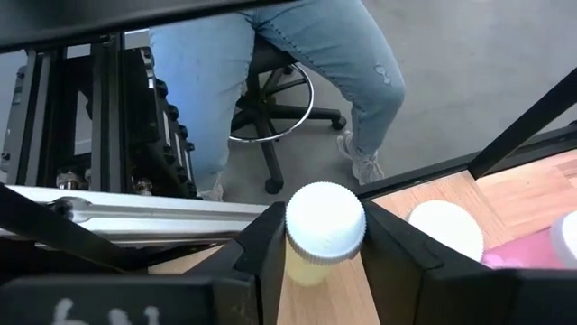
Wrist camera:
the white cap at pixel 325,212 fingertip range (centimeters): 1.5
